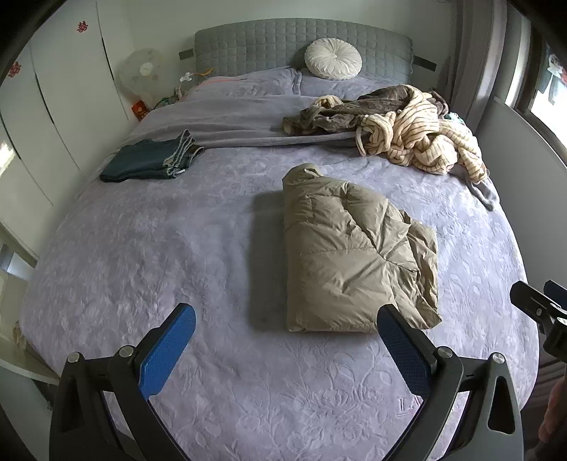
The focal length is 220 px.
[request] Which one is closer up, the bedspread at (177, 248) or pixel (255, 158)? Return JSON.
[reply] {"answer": "bedspread at (177, 248)"}
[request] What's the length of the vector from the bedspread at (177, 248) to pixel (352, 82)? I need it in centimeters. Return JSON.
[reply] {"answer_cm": 137.1}
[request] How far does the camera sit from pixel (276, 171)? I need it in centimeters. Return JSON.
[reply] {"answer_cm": 62.6}
